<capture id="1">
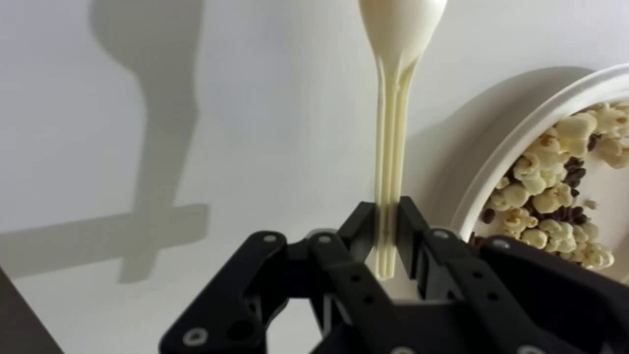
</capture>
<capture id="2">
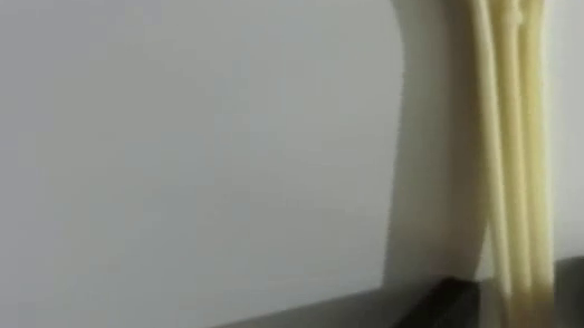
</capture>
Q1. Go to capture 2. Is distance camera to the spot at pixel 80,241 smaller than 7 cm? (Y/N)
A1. N

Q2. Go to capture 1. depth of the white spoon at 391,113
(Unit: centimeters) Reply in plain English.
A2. Estimated at 13.8 cm.

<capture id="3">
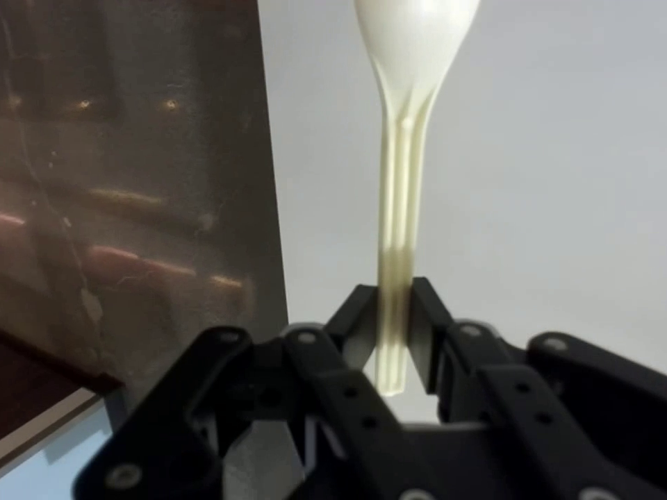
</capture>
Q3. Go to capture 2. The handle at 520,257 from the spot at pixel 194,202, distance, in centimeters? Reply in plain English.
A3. I'd say 6.0 cm.

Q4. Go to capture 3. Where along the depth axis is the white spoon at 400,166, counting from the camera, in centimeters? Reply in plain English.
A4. About 14.3 cm.

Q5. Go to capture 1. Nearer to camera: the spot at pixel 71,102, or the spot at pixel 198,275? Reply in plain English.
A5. The spot at pixel 71,102, I think.

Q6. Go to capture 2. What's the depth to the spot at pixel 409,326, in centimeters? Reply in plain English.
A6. Approximately 13.5 cm.

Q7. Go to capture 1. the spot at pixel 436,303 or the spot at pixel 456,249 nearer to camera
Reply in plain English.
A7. Looks like the spot at pixel 436,303.

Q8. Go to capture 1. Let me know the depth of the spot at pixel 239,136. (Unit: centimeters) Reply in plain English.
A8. It's about 17.3 cm away.

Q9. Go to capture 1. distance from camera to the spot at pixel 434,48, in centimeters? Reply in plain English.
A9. About 18.2 cm.

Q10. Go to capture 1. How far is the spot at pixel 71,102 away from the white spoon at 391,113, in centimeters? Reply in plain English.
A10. Straight line: 12.9 cm.

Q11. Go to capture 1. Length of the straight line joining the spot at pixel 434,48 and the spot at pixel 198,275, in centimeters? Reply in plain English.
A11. It's about 17.3 cm.

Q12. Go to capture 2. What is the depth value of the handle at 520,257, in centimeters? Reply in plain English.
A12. The handle at 520,257 sits about 14.9 cm away.

